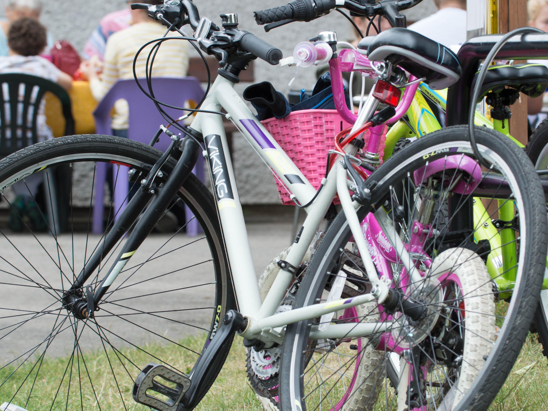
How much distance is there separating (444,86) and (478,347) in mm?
815

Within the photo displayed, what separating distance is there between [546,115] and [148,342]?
14.6 feet

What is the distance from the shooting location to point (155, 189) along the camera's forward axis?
4.54m

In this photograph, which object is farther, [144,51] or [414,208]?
[144,51]

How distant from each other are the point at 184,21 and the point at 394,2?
0.57 meters

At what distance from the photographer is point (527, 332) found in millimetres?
3109

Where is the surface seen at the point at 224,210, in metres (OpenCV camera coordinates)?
(-0.13, 0.01, 4.45)

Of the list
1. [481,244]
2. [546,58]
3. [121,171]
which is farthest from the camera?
[121,171]

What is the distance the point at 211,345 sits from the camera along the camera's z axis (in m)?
4.36

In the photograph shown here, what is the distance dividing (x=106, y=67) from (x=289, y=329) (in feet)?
28.4

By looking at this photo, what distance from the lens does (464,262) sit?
142 inches

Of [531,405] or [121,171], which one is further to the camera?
[121,171]

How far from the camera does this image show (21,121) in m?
12.8

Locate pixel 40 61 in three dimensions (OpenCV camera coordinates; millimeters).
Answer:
(-1781, -1100, 13060)

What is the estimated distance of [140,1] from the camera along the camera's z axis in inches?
492

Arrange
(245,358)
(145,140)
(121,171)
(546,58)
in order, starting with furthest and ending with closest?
1. (121,171)
2. (145,140)
3. (245,358)
4. (546,58)

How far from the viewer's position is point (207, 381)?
444 centimetres

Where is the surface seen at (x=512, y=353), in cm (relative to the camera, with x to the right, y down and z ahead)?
(44, 27, 311)

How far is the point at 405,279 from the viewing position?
3828mm

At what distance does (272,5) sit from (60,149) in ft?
40.5

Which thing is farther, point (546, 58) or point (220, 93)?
point (220, 93)

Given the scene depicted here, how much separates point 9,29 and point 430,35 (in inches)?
201

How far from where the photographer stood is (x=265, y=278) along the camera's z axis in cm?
492
